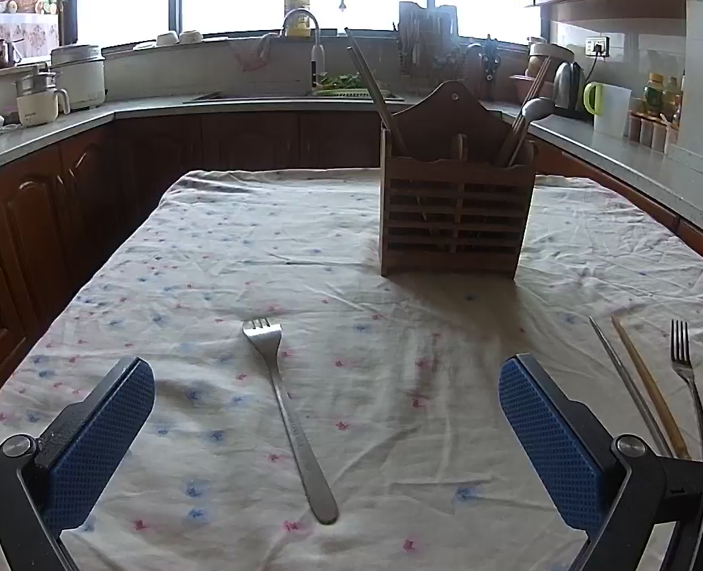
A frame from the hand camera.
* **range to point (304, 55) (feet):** 5.5
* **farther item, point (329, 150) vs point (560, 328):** point (329, 150)
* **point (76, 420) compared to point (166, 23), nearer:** point (76, 420)
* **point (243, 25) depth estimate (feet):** 5.9
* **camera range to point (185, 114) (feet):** 4.3
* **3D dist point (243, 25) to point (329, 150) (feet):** 3.4
